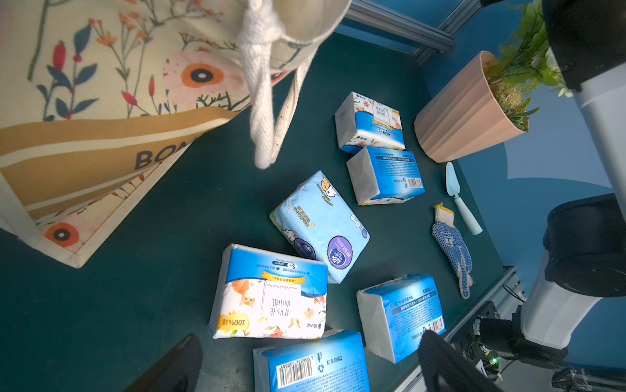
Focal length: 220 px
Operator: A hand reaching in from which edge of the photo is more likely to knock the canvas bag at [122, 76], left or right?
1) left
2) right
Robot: 1
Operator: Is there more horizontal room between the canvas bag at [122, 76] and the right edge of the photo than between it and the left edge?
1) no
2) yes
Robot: 2
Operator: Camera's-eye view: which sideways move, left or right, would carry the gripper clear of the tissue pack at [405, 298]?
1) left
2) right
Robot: 1
